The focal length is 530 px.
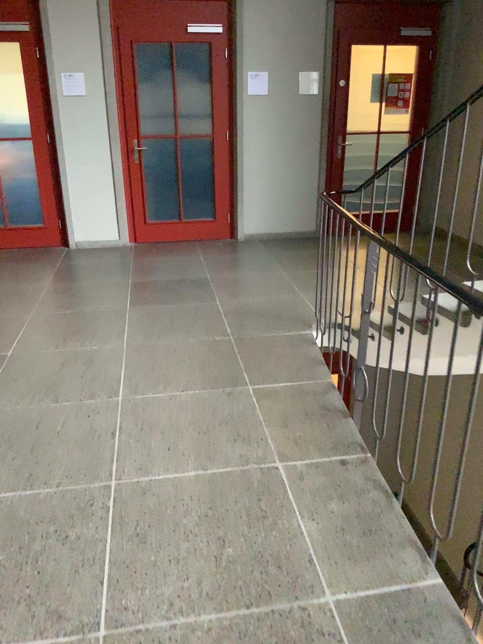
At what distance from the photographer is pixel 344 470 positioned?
223 centimetres

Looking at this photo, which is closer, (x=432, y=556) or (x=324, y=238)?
(x=432, y=556)

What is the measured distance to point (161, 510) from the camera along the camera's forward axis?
6.61ft

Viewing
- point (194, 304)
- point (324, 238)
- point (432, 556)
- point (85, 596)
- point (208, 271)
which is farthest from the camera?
point (208, 271)

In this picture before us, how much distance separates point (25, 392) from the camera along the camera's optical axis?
112 inches

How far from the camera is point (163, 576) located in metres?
1.73

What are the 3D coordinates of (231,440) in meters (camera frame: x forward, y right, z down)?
(2.44, -0.04, 0.57)

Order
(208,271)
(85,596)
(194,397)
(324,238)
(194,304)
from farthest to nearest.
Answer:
(208,271) > (194,304) > (324,238) > (194,397) > (85,596)

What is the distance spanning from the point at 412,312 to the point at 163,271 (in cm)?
321

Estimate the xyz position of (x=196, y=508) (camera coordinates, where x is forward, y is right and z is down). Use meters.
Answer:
(2.03, -0.17, 0.73)

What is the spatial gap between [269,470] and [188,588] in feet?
2.15

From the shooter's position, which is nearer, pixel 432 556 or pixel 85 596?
pixel 85 596

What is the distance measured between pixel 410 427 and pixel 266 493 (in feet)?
2.03

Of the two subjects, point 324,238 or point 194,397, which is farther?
point 324,238

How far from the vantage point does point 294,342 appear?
3443mm

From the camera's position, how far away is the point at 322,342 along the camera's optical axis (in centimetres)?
323

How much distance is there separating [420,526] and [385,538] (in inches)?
5.1

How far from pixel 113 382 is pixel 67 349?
1.85ft

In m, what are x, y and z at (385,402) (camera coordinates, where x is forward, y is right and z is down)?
(2.18, 0.59, 0.36)

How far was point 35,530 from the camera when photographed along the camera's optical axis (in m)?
1.91

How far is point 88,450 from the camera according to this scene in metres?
2.36

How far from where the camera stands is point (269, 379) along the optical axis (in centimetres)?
297

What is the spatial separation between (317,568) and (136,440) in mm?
1027
